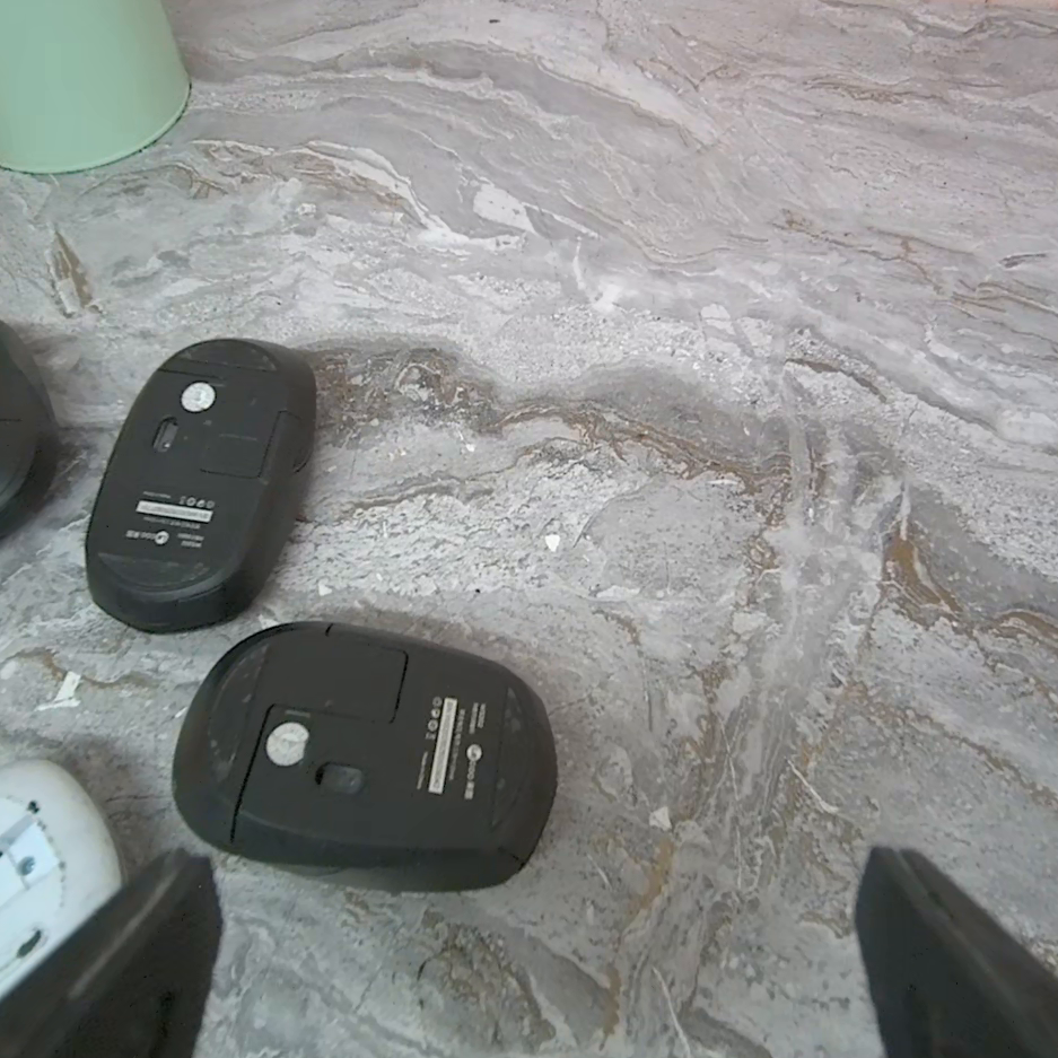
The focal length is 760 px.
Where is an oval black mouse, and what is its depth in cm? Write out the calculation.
Position in the image: (207, 470)
Endpoints: (151, 631), (254, 342)
Apparent size = √((254 − 151)² + (631 − 342)²) = 307 px
Real size ≈ 9.3 cm
Depth = focal length × real size ÷ apparent size = 760 × 9.3 ÷ 307 = 23.0 cm
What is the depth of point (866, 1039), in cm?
19.0
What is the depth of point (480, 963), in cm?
19.6
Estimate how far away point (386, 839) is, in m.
0.18
